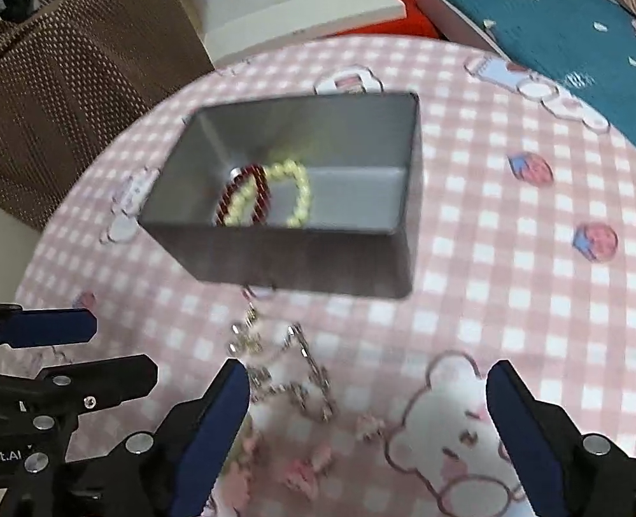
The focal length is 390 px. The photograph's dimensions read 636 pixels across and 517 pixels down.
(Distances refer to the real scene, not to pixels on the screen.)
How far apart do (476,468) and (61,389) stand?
0.18 m

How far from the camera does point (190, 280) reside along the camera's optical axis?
0.846ft

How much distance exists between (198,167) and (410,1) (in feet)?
4.19

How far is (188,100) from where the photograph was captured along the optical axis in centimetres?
37.6

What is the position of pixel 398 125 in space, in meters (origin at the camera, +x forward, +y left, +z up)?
(0.220, -0.046, 0.079)

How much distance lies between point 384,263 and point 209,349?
121 mm

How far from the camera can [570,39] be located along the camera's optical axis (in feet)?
2.32

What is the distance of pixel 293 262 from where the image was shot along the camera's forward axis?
0.647 ft

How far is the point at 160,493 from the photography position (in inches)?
2.55

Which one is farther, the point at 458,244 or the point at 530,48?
the point at 530,48

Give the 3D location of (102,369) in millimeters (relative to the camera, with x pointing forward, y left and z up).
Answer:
(130, 83, -41)

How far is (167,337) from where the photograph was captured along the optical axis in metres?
0.24

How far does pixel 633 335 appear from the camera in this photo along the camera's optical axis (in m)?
0.16

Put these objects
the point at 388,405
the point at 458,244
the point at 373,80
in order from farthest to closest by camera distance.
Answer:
the point at 373,80 > the point at 458,244 > the point at 388,405

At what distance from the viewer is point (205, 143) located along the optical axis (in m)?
0.25

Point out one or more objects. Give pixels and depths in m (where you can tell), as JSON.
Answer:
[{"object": "round pink checked table", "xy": [527, 264], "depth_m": 0.201}, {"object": "brown dotted cloth", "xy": [62, 67], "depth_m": 0.512}, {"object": "pale yellow bead bracelet", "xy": [301, 194]}, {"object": "dark red bead bracelet", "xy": [234, 191]}, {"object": "grey metal box", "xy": [304, 258], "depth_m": 0.191}]

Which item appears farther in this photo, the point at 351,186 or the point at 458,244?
the point at 351,186

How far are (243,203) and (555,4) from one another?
3.665ft
